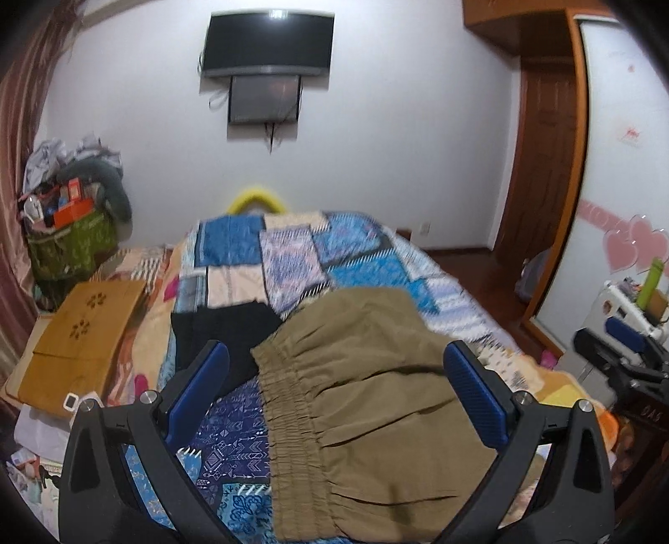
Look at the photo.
proximity winner pixel [506, 260] vs pixel [329, 468]: Pixel [329, 468]
pixel [340, 147] distance from pixel [506, 260]: 5.8 feet
pixel [180, 347] distance to camera: 1.5 feet
straight-line distance pixel [542, 203] to pixel [329, 468]: 7.3 feet
depth of pixel [542, 203]: 5.0 feet
